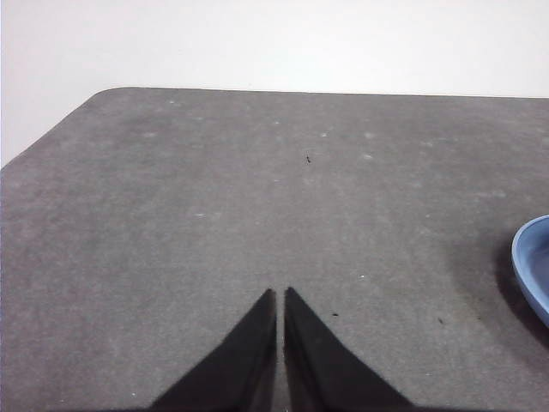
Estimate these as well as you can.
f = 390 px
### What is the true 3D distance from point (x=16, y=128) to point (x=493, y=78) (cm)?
Somewhere around 87.1 cm.

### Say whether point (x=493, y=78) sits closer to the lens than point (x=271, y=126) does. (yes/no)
no

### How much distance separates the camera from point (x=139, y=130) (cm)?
53.1 cm, roughly.

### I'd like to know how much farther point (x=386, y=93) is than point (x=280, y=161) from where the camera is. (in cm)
Just about 24.0 cm.

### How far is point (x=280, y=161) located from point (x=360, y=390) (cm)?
roughly 40.6 cm

